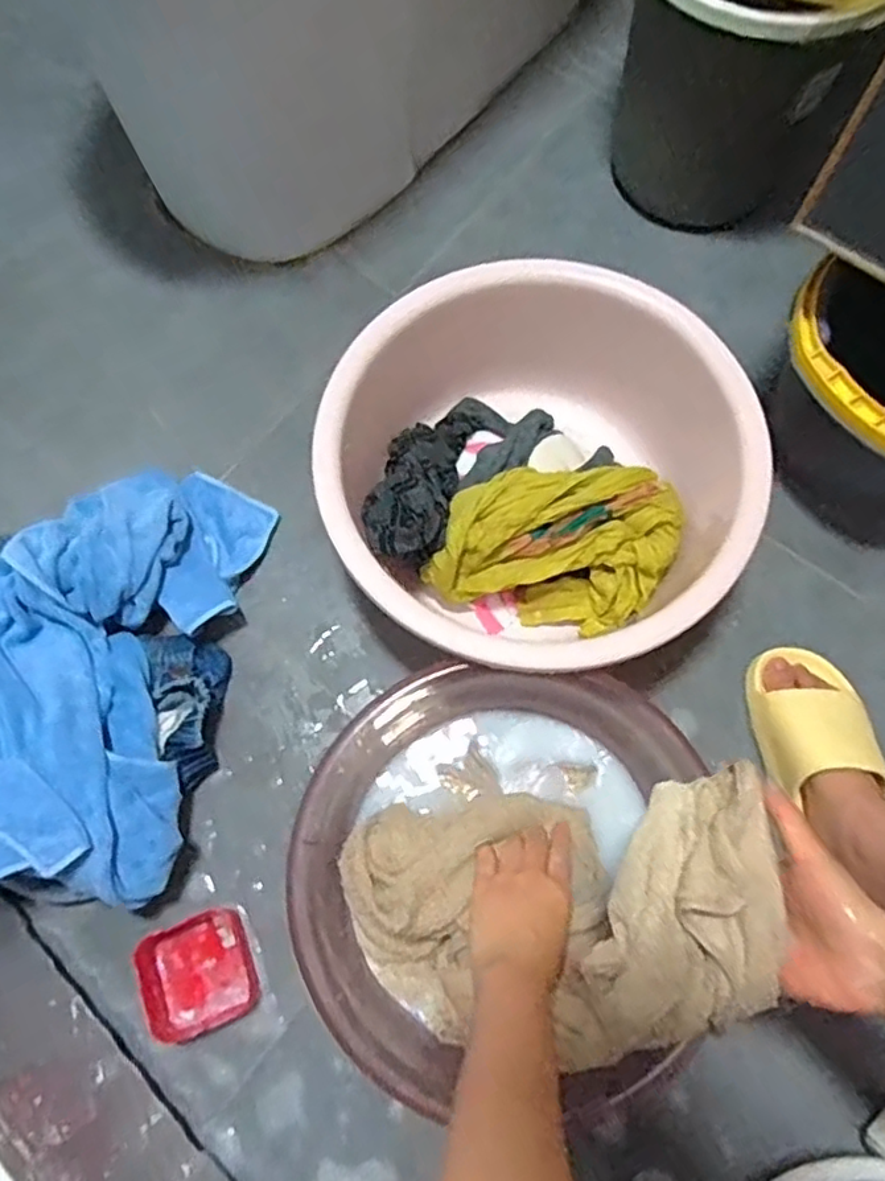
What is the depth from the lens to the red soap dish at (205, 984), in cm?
67.0
